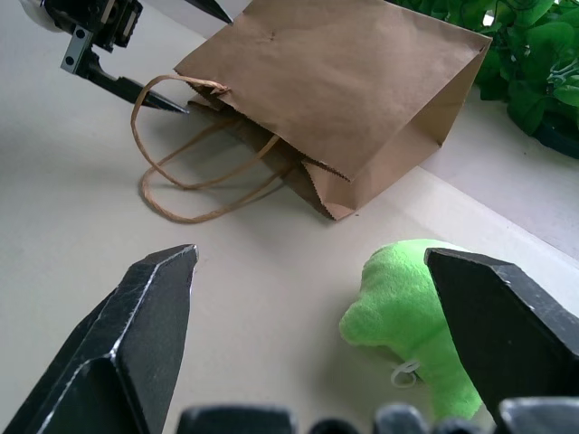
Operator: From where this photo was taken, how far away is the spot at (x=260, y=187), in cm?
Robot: Approx. 28.1 centimetres
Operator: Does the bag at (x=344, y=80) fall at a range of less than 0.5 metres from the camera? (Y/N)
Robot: Y
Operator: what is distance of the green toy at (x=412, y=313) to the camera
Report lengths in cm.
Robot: Approx. 16.2 centimetres
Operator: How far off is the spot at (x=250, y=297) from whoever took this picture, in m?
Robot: Approx. 0.223 metres
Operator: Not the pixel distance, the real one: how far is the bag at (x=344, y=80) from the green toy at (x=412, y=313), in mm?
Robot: Approx. 164 millimetres
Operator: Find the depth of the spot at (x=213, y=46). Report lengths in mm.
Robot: Approx. 307 millimetres
